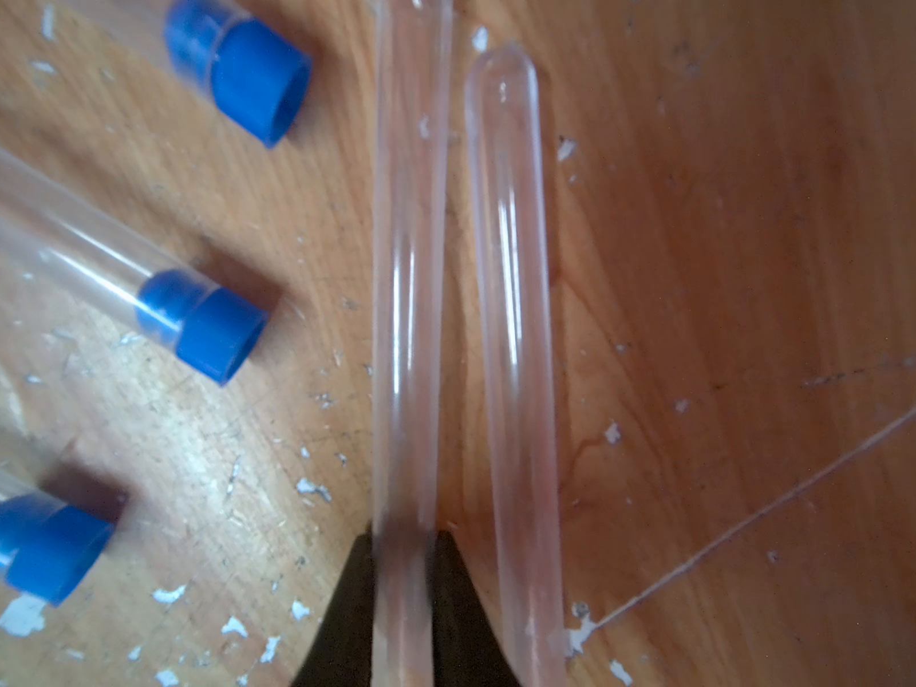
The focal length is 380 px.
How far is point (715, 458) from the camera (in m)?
0.102
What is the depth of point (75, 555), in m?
0.081
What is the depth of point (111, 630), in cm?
9.9
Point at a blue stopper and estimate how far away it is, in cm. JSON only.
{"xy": [55, 537], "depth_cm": 8.0}
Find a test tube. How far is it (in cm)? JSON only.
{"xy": [21, 216], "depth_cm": 7.8}
